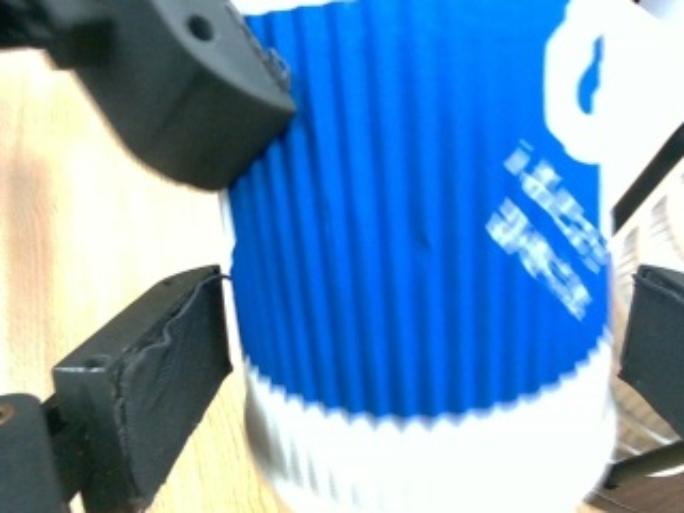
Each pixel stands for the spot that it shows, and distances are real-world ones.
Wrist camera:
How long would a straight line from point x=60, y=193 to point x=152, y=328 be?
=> around 0.197 meters
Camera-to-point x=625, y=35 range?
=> around 0.422 meters
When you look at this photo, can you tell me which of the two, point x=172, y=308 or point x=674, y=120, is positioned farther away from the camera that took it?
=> point x=674, y=120
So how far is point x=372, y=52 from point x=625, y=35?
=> around 0.495 meters
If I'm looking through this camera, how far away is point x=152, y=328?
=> around 0.070 meters
